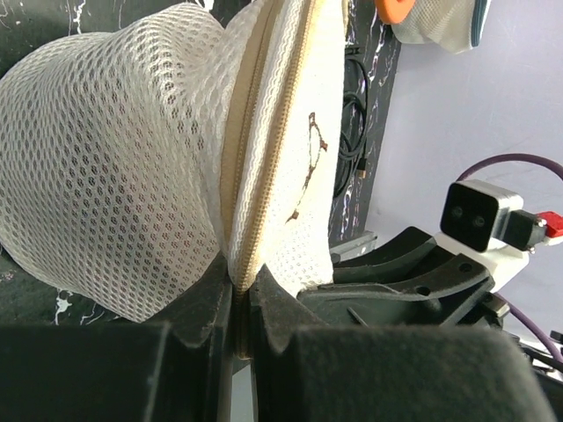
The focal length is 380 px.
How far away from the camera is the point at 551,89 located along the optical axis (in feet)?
2.062

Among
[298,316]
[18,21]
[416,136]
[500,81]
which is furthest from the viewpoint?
[416,136]

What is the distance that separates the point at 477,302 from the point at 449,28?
1.505 ft

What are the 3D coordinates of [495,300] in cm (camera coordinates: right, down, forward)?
(13.0, 5.5, 24.2)

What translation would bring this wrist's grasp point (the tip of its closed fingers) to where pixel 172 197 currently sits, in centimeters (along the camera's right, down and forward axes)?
(-2.7, -2.5, 0.0)

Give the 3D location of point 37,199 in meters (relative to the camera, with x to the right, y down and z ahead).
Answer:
(-0.119, -0.006, 0.174)

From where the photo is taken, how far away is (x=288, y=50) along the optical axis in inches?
4.18

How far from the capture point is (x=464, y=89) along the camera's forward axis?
2.243 ft

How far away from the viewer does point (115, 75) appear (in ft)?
0.461

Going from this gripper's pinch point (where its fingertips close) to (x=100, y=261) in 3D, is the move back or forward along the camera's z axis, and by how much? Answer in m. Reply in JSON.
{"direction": "forward", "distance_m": 0.024}

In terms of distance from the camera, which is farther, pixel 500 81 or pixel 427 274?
pixel 500 81

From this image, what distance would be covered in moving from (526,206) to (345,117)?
1.148 ft

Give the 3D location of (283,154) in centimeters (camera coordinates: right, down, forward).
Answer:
(0.0, -1.6, 11.0)

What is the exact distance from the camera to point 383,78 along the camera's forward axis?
647 mm

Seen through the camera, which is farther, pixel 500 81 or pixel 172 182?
pixel 500 81

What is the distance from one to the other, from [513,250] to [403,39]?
456 millimetres

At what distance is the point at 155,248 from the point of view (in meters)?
0.159

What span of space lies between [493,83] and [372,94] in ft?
0.699

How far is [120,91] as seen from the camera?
14.1 centimetres

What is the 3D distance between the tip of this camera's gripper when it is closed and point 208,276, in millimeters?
37

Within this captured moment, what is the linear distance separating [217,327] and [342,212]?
56.0cm

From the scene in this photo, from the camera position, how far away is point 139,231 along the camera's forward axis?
0.158m

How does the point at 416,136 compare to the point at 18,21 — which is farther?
the point at 416,136

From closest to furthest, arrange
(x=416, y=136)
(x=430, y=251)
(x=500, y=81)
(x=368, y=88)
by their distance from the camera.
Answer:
(x=430, y=251)
(x=368, y=88)
(x=500, y=81)
(x=416, y=136)

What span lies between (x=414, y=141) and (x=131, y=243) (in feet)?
2.173

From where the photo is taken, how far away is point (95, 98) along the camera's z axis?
147 millimetres

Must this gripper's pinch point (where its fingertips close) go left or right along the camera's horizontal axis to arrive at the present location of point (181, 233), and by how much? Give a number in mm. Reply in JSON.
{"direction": "left", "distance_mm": 25}
